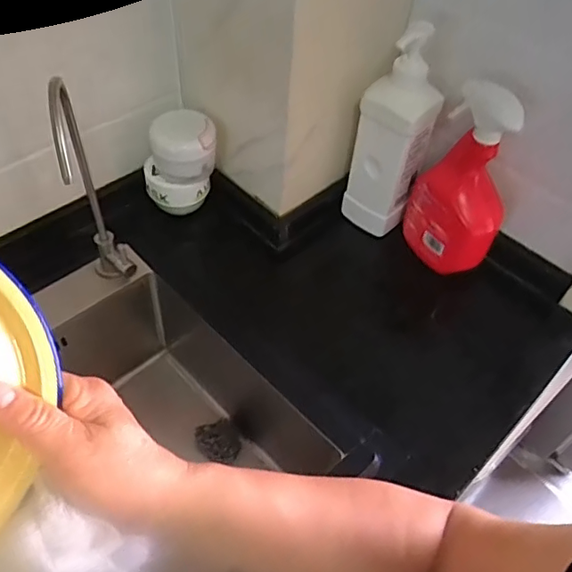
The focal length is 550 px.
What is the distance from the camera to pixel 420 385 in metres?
0.651

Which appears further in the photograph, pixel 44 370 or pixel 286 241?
pixel 286 241

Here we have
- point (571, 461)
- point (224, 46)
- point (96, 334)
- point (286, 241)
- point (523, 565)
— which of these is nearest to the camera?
point (523, 565)

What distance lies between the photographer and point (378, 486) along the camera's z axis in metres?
0.350

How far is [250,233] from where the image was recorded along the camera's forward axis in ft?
2.610

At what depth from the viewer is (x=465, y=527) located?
1.042ft

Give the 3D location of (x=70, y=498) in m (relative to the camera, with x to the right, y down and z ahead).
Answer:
(-0.106, 0.104, 0.272)

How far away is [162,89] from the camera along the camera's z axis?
2.495ft

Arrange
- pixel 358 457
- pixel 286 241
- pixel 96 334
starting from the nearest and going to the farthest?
pixel 358 457 → pixel 286 241 → pixel 96 334

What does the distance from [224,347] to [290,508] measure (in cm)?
37.9

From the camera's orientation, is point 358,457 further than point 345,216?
No

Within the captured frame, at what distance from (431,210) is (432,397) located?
0.771 ft

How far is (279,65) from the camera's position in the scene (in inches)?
23.52

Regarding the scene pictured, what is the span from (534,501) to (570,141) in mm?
952

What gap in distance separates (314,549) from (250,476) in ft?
0.175

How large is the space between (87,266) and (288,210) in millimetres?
272

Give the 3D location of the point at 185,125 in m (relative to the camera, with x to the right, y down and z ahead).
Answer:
(-0.128, -0.206, 0.710)

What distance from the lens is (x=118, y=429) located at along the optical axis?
0.288 m

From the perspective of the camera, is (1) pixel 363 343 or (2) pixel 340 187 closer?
(1) pixel 363 343

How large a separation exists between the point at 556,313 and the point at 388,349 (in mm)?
232

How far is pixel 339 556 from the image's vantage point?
1.041 ft

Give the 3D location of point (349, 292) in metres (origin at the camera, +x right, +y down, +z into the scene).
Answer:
(0.085, 0.009, 0.743)

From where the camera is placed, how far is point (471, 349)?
0.672 m
